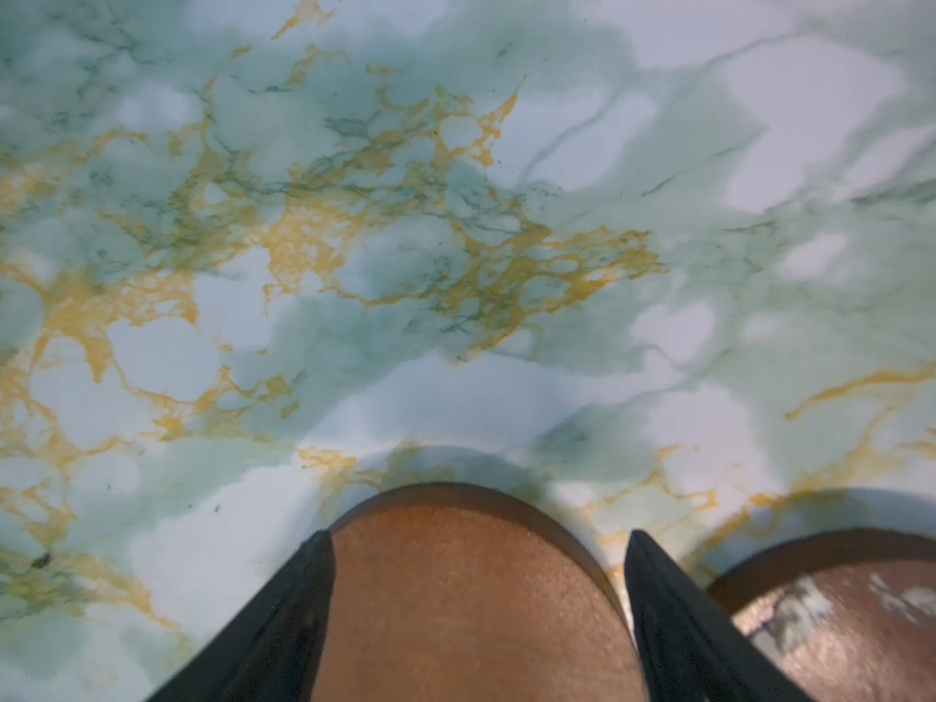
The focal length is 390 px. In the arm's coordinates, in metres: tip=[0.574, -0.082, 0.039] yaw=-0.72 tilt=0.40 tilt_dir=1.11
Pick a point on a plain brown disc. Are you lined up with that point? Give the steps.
Plain brown disc: pixel (468, 607)
Where the gripper would land: (477, 523)
Gap right in the image ≈ -0.004 m
Gap up in the image ≈ -0.023 m
Image right, in the arm's axes = (cos(yaw), sin(yaw)) = (cos(-0.72), sin(-0.72)) = (0.752, -0.659)
Image up, in the arm's axes = (-sin(yaw), cos(yaw)) = (0.659, 0.752)
Move = gap right · image right + gap up · image up = -0.004 · (0.752, -0.659) + (-0.023) · (0.659, 0.752) = (-0.018, -0.015) m
Goal = tip + move = (0.574, -0.082) + (-0.018, -0.015) = (0.556, -0.097) m
Distance to move = √((-0.018)² + (-0.015)²) = 0.023 m
Lined up (within 0.02 m)? 0.023 ≥ 0.02, so no
